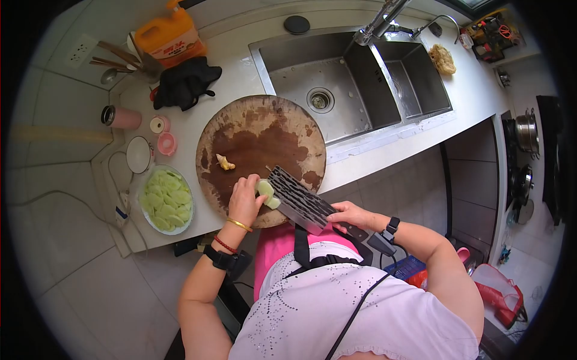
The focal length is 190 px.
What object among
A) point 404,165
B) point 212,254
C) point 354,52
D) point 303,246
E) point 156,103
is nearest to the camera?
point 212,254

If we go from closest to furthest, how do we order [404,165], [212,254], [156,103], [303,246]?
1. [212,254]
2. [303,246]
3. [156,103]
4. [404,165]

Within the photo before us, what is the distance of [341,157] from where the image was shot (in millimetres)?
502

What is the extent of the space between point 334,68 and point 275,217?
63.4cm

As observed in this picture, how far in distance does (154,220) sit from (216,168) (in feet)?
0.882

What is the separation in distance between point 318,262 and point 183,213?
1.248 feet

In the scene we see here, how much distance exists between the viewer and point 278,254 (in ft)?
1.411

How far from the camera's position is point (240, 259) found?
35.4cm

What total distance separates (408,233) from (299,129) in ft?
1.182

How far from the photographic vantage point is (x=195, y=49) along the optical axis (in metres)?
0.381

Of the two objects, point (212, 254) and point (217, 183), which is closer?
point (212, 254)

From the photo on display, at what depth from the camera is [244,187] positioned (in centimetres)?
39.4

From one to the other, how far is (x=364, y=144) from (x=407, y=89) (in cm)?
51.9

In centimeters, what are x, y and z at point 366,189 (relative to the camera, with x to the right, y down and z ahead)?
(59.7, 9.6, 131.9)

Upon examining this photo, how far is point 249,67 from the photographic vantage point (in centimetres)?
45.9

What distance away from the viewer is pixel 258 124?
44.5 centimetres

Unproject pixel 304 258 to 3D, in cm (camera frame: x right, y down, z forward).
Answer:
(3.2, 15.6, 33.0)

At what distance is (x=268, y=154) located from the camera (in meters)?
0.454

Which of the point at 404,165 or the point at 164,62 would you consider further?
the point at 404,165

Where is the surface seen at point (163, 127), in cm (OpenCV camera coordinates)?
(-35.9, -14.2, 43.7)

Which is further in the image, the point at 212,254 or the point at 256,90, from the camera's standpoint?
the point at 256,90

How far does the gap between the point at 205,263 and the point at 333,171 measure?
15.55 inches

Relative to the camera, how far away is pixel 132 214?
0.451 meters
